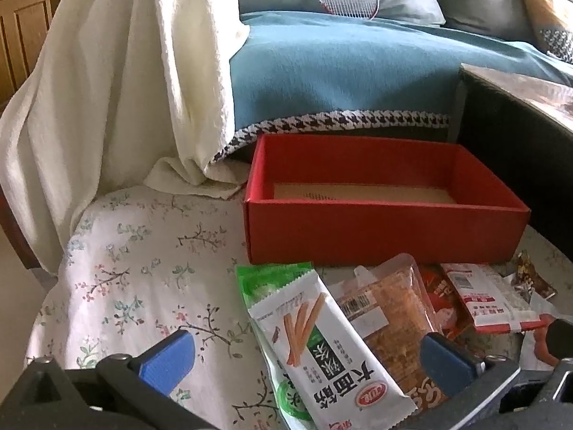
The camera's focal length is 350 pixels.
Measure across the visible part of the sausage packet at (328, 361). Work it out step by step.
True size ≈ 5.8 cm
Edge pixels: (294, 385), (361, 339)
Size in pixels = √((361 - 294)² + (385 - 339)²) = 81 px
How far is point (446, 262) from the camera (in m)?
0.352
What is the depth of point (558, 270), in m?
0.351
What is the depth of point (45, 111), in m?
0.310
